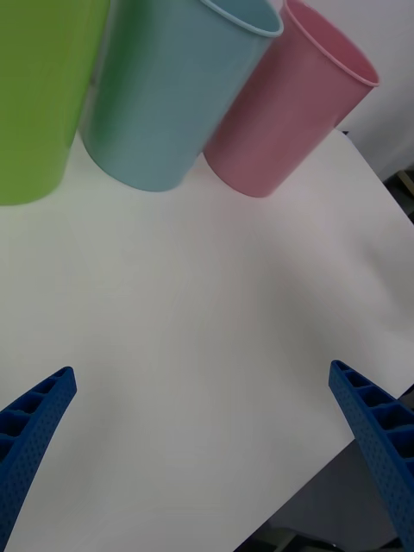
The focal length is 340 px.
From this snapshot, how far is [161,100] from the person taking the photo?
13.66 inches

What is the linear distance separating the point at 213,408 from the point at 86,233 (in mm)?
232

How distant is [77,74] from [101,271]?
0.592 ft

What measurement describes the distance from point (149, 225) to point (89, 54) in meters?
0.20

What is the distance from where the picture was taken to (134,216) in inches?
16.56

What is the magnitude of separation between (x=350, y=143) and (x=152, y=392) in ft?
2.94

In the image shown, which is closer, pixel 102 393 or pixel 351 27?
pixel 102 393

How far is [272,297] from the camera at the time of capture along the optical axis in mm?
465

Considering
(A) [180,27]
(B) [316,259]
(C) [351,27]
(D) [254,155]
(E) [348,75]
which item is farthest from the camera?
(C) [351,27]

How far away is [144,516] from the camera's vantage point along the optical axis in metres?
0.27

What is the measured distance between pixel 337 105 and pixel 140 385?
411 millimetres

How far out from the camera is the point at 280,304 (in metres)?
0.46

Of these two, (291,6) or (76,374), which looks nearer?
(76,374)

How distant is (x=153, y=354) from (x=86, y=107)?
0.34m

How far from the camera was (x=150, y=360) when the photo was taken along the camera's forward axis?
0.34 metres

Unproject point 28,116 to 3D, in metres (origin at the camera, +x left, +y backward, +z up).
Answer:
(0.143, -0.270, 0.130)

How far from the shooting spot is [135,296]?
364 mm

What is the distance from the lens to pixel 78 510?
253 mm

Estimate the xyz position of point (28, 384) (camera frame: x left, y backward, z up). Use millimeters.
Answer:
(145, -275, -87)

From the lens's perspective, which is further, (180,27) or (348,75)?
(348,75)

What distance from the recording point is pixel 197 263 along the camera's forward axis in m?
0.43

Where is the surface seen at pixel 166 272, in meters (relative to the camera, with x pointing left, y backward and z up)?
(0.047, -0.399, 0.006)

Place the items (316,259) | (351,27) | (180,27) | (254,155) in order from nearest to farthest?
(180,27), (254,155), (316,259), (351,27)
